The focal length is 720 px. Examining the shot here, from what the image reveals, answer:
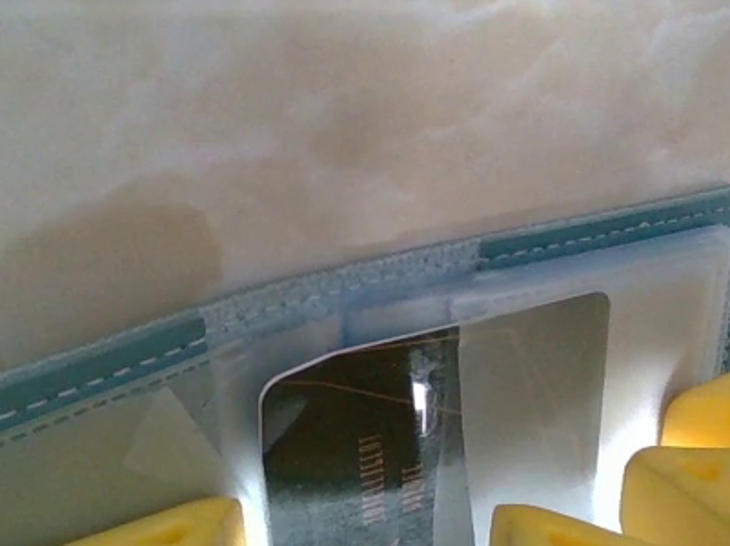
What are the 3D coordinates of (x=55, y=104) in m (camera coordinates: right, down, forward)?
(-0.033, -0.018, 0.075)

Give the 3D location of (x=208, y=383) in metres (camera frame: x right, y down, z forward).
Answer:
(-0.020, 0.014, 0.092)

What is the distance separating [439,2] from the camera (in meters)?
0.090

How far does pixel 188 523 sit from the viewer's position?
0.082m

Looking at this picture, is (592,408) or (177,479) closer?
(177,479)

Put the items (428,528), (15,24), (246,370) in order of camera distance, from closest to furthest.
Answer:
(15,24) → (246,370) → (428,528)

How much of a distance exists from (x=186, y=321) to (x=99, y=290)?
0.037ft

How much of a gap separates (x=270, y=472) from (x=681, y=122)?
0.084m

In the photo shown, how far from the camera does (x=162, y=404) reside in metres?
0.090

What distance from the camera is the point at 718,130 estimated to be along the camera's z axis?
11.9 centimetres

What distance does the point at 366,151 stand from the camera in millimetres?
92

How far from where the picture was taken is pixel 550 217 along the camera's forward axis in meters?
0.110

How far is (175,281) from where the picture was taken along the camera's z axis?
3.43 inches

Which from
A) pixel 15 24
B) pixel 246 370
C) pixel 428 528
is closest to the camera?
pixel 15 24

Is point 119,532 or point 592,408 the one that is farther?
point 592,408

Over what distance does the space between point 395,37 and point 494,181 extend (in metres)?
0.026

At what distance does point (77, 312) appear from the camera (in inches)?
3.27

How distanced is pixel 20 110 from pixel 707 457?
0.096 meters

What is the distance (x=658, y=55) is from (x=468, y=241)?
0.041 meters

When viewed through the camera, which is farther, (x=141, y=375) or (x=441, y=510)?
(x=441, y=510)

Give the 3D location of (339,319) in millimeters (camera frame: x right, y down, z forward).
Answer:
(-3, 6, 97)

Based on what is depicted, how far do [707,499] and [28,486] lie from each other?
0.084m

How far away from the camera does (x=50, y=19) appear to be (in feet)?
0.236
